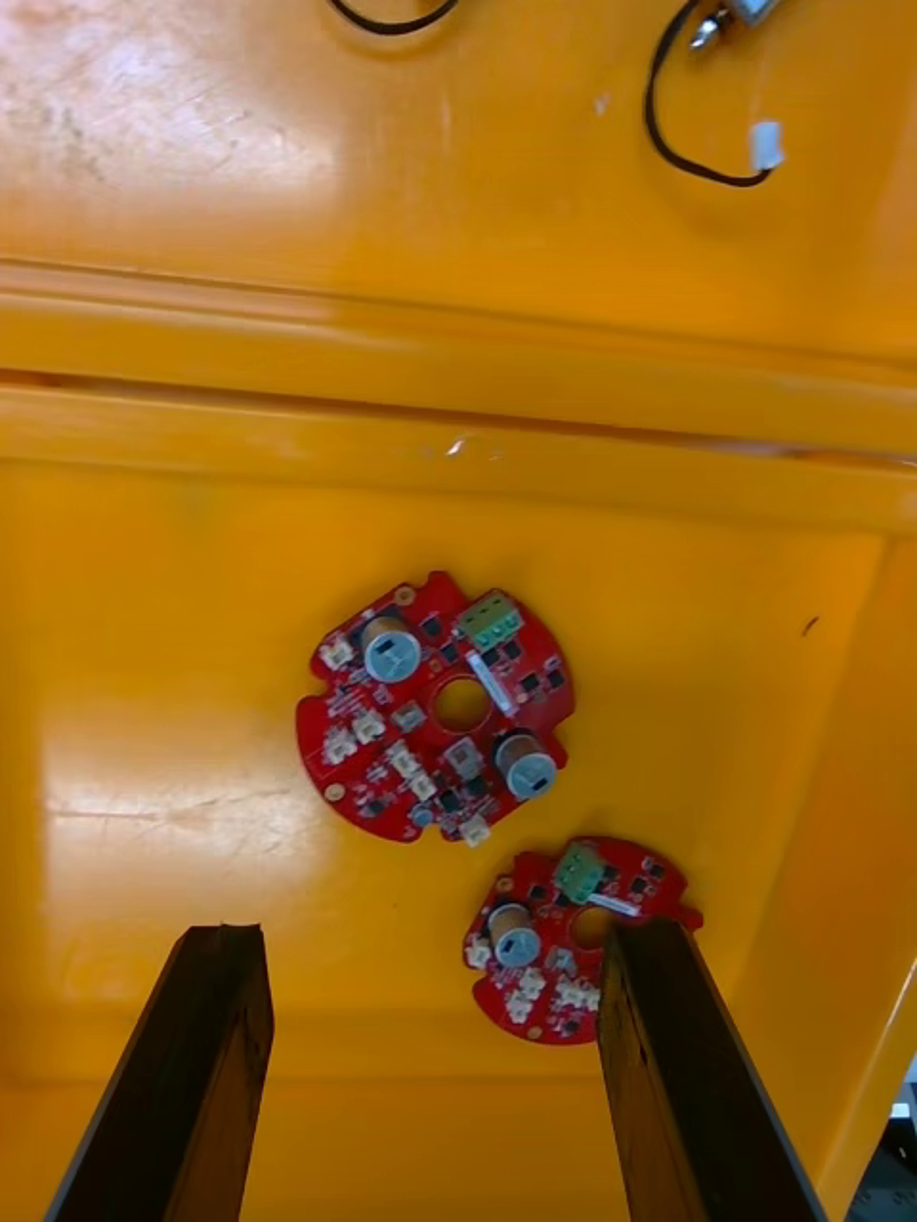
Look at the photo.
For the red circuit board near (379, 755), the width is nine centimetres.
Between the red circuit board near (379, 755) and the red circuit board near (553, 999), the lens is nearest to the red circuit board near (379, 755).
